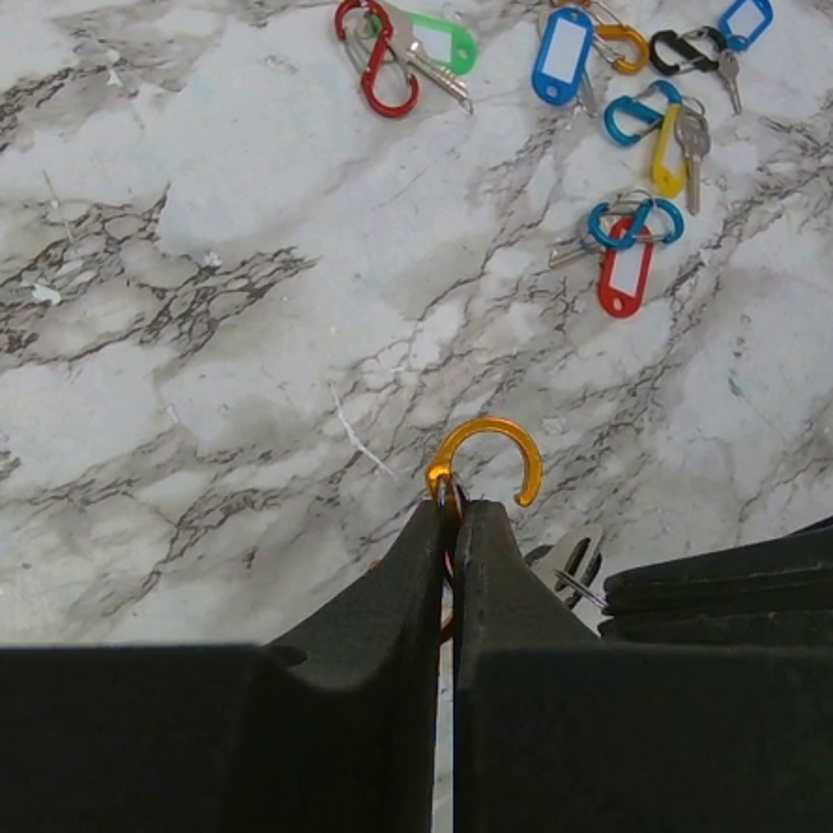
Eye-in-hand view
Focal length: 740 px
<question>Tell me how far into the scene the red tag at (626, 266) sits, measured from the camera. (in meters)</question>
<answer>about 0.333m</answer>
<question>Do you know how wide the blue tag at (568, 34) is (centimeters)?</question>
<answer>about 2.2cm</answer>
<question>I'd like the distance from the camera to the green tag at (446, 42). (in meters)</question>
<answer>about 0.320m</answer>
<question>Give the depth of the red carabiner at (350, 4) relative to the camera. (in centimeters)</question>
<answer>about 30.0cm</answer>
